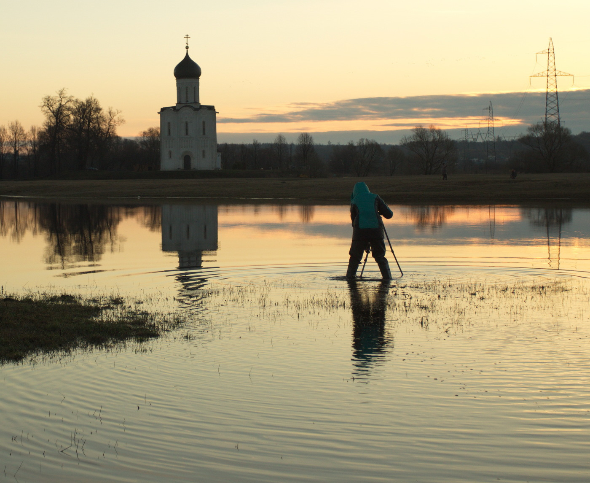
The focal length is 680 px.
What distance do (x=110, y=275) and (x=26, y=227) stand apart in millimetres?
17264

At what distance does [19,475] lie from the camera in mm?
5137

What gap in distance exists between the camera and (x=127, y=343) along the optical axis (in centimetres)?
897

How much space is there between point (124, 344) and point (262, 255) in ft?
35.0

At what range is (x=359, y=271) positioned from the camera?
15742 mm

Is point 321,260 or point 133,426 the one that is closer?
point 133,426

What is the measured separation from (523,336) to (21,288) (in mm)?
9700

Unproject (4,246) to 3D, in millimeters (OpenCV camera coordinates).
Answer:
(-9581, 181, 22297)

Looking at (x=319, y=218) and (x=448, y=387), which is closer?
(x=448, y=387)

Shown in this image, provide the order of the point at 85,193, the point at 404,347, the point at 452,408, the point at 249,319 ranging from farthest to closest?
the point at 85,193 → the point at 249,319 → the point at 404,347 → the point at 452,408

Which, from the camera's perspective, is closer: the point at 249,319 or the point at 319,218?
the point at 249,319

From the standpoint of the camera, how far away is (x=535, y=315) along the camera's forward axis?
35.0ft

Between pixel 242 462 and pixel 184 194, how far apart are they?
5750 cm

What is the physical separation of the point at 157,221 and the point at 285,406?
27.8m

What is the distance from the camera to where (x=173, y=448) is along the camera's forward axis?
221 inches

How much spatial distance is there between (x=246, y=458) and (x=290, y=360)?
282 centimetres

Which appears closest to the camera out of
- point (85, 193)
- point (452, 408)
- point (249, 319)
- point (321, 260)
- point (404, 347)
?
point (452, 408)

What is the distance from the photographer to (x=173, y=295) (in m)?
12.7

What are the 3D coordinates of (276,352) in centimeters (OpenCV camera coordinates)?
(-23, 140, 852)

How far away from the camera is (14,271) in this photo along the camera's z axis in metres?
16.5

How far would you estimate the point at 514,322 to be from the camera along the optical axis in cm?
1015

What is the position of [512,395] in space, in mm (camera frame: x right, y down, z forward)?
(2189, 1546, 6805)

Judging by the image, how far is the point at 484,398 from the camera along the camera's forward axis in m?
6.72
